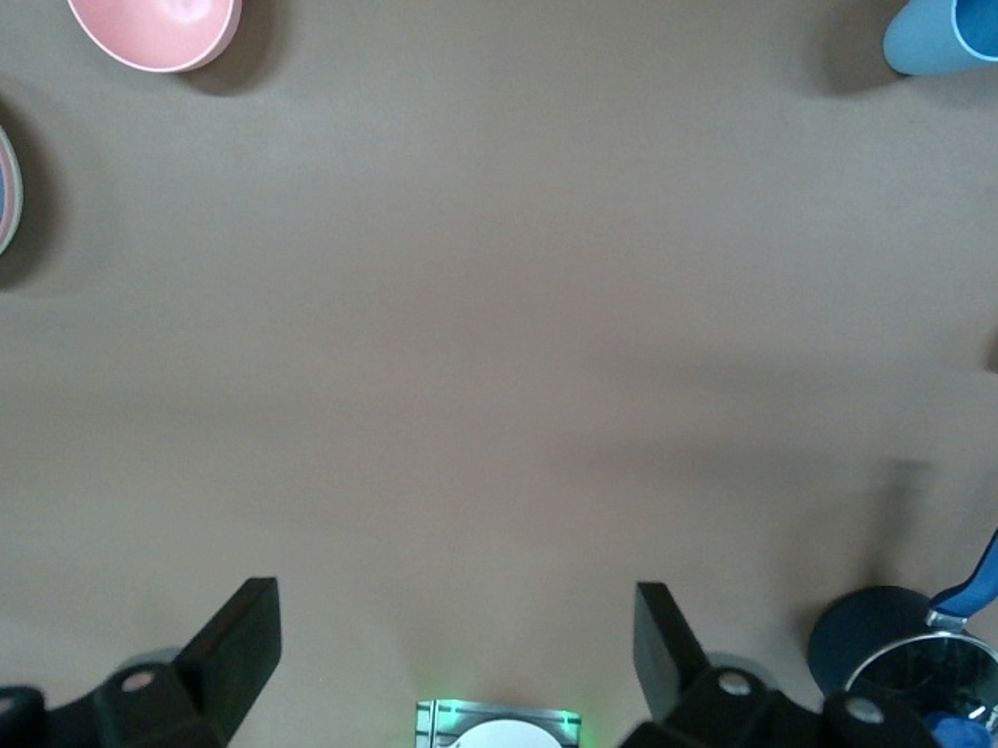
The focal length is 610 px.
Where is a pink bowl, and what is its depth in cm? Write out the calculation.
Location: (150, 35)
Opposite edges: (91, 36), (231, 36)
Size in pixels = 231 - 91 = 140 px
Physical size ~ 11.4 cm
Depth = focal length * physical size / size in pixels = 610 * 11.4 / 140 = 49.7 cm
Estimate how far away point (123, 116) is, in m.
0.544
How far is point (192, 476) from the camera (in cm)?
64.1
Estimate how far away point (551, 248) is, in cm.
56.3
